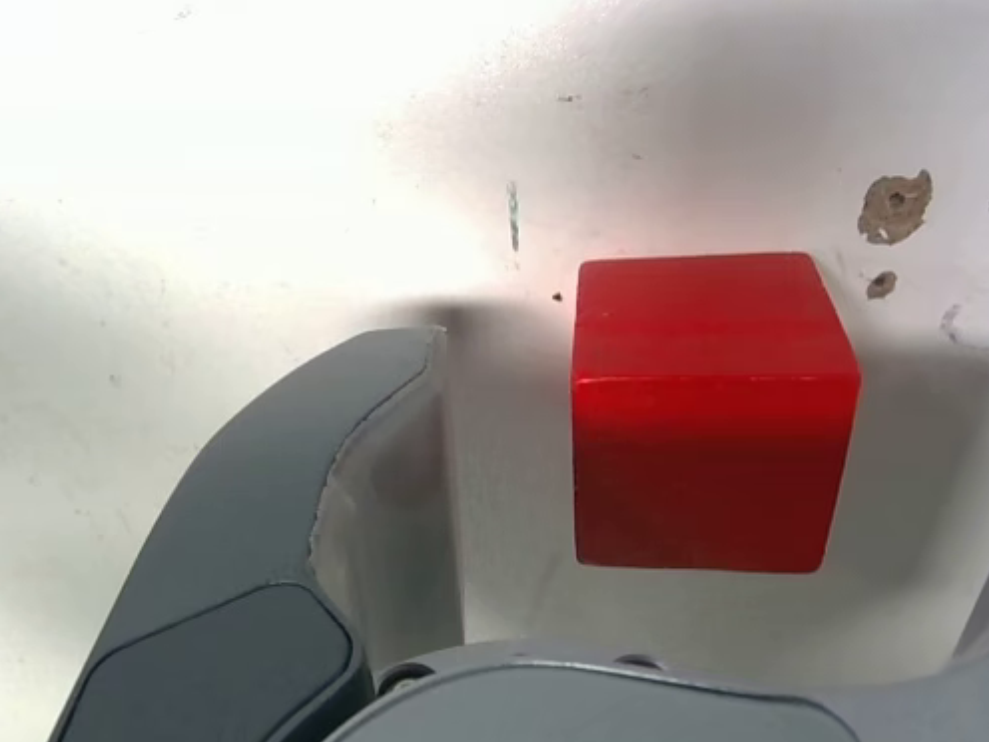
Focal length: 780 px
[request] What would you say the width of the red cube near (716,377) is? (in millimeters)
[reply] 38 millimeters
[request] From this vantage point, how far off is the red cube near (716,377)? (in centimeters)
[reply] 10.7 centimeters
